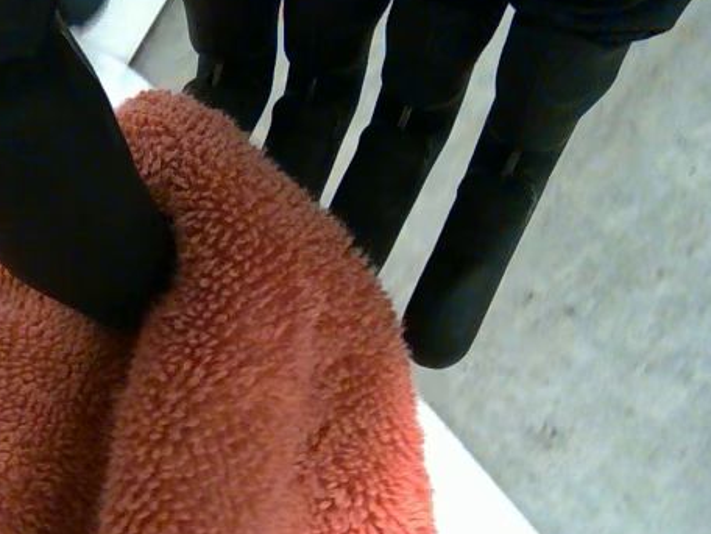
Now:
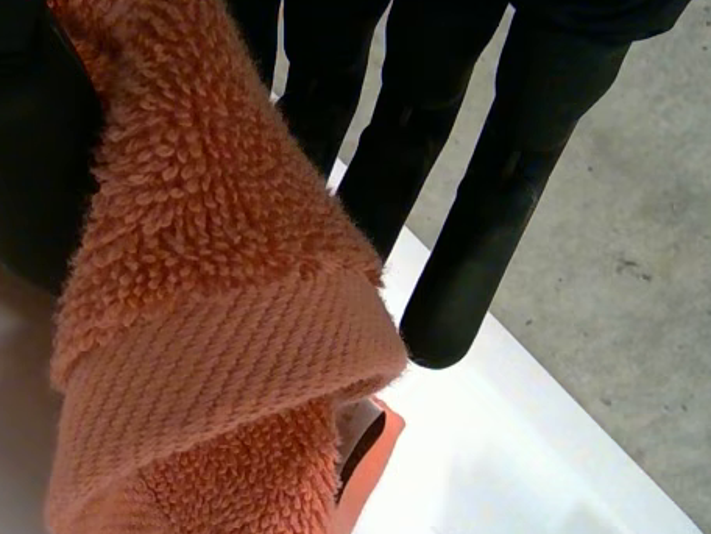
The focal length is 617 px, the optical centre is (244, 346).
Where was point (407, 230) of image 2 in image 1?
[526, 524]
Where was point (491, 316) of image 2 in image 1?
out of view
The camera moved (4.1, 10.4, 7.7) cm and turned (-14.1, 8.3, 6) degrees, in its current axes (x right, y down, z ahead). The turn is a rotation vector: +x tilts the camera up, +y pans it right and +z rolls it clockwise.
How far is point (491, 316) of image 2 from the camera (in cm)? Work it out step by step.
Same point in image 1: out of view, so can't triangulate
Depth by eye: about 56.8 cm
